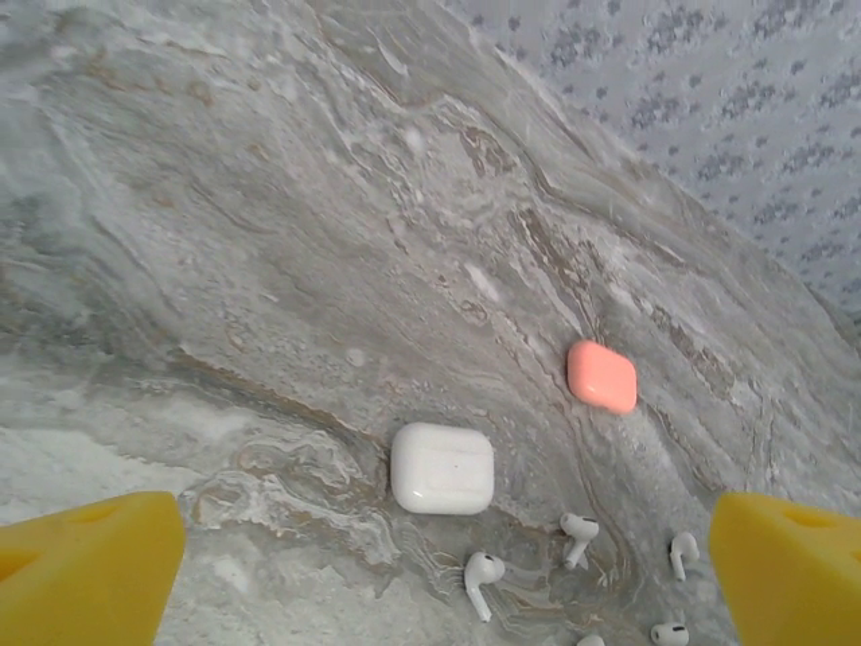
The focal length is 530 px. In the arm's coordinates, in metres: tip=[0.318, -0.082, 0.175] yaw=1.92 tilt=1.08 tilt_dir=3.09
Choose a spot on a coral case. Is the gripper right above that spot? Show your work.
Coral case: at (600, 377)
Spot straight below the gripper: (199, 561)
Offset right in the picture ~ 0.229 m
Offset up in the picture ~ 0.123 m
Picture right, in the arm's axes = (cos(yaw), sin(yaw)) = (cos(1.92), sin(1.92)) = (-0.342, 0.940)
Picture up, in the arm's axes = (-sin(yaw), cos(yaw)) = (-0.940, -0.342)
Move = offset right * picture right + offset up * picture up = 0.229 * (-0.342, 0.940) + 0.123 * (-0.940, -0.342) = (-0.194, 0.173) m
Goal = tip + move = (0.318, -0.082) + (-0.194, 0.173) = (0.124, 0.091) m
Distance to move = sqrt((-0.194)**2 + 0.173**2) = 0.260 m
Lined up (within 0.02 m)? 0.260 >= 0.02, so no
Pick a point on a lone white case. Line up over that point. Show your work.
Lone white case: at (441, 467)
Spot straight below the gripper: (199, 561)
Offset right in the picture ~ 0.101 m
Offset up in the picture ~ 0.047 m
Picture right, in the arm's axes = (cos(yaw), sin(yaw)) = (cos(1.92), sin(1.92)) = (-0.342, 0.940)
Picture up, in the arm's axes = (-sin(yaw), cos(yaw)) = (-0.940, -0.342)
Move = offset right * picture right + offset up * picture up = 0.101 * (-0.342, 0.940) + 0.047 * (-0.940, -0.342) = (-0.079, 0.079) m
Goal = tip + move = (0.318, -0.082) + (-0.079, 0.079) = (0.239, -0.003) m
Distance to move = sqrt((-0.079)**2 + 0.079**2) = 0.112 m
Already lined up (within 0.02 m)? 0.112 >= 0.02, so no
